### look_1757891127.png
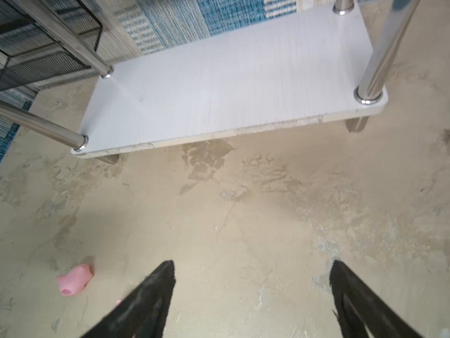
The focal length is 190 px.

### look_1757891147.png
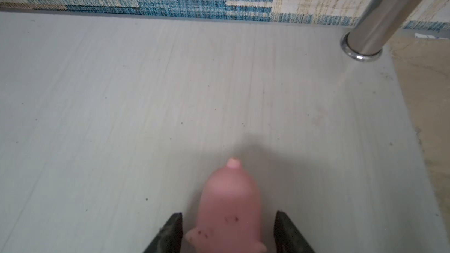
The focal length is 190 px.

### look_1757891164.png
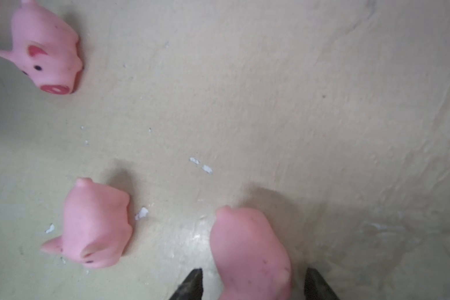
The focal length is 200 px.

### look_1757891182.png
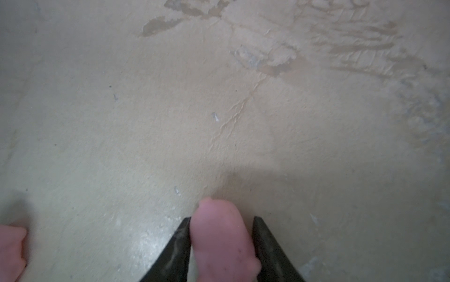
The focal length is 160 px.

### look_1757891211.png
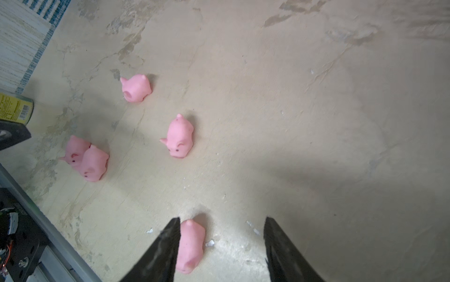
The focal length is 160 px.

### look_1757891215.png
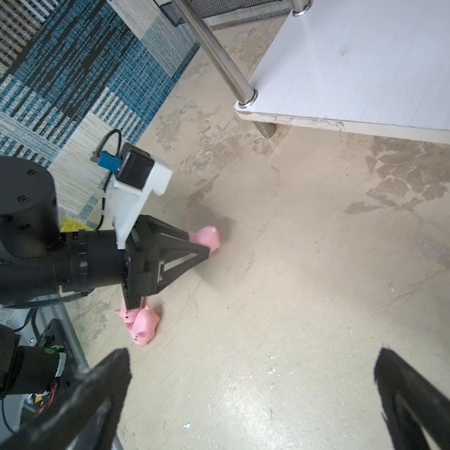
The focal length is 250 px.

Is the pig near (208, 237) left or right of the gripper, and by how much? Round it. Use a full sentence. Compared with the fingertips, the pig near (208, 237) sits off to the side by 6 centimeters left.
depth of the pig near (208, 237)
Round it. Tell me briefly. The camera depth at the pig near (208, 237) is 34 centimeters.
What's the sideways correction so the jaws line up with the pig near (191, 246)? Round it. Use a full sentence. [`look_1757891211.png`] To line the gripper up with the pig near (191, 246), it needs to move 3 centimeters left.
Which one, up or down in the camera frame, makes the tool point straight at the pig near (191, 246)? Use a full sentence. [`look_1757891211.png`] To point right at the pig near (191, 246), the image-frame shift for the gripper is down.
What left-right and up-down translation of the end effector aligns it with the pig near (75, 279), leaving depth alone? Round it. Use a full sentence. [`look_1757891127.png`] The end effector points straight at the pig near (75, 279) after shifting 27 centimeters left and 19 centimeters down.
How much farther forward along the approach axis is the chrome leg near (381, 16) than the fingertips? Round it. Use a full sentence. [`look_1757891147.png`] The remaining forward travel before the fingers are even with the chrome leg near (381, 16) is 7 centimeters.
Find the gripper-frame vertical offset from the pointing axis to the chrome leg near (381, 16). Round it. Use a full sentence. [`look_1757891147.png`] From the hand camera's perspective, the chrome leg near (381, 16) is offset from the gripper centerline by 9 centimeters up.
